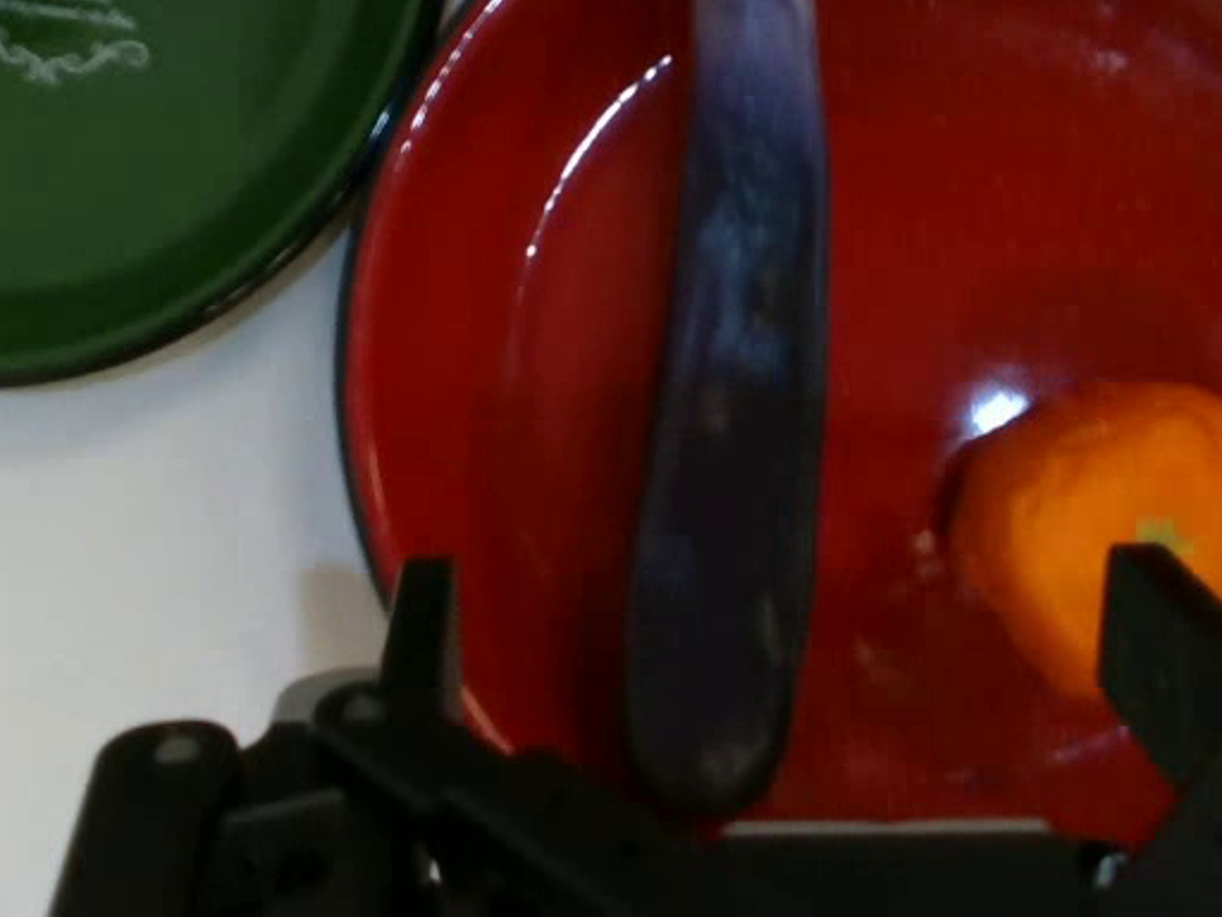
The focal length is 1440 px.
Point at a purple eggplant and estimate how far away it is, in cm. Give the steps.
Position in the image: (721, 593)
Endpoints: (671, 309), (823, 323)
Span in pixels = √((823 - 671)² + (323 - 309)²) = 153 px
Physical span ≈ 2.9 cm
Depth = focal length × physical span / span in pixels = 1440 × 2.9 / 153 = 27.3 cm
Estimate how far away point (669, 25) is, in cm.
33.1
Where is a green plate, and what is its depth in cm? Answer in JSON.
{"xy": [32, 165], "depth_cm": 35.9}
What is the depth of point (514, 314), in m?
0.334
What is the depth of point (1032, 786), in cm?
30.5
